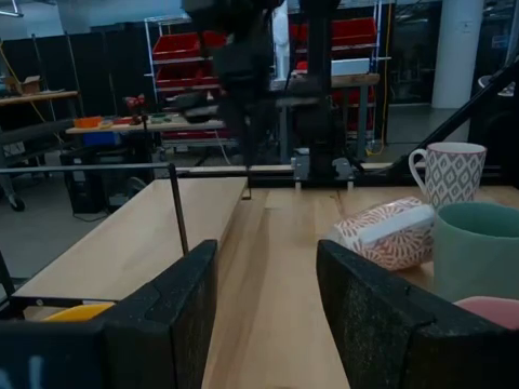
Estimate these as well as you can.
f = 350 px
> Determine if the end effector, advanced 250 millimeters along its pointing direction, would still be short of the teal-green mug seen at x=468, y=276.
Options: No | Yes
No
> What side-to-side motion aligns the claw with the teal-green mug seen at x=468, y=276?
Options: 204 millimeters left | 204 millimeters right
204 millimeters right
> Which way, up or down in its own camera frame, should the end effector shift to point directly at the teal-green mug seen at x=468, y=276?
Options: up | down
down
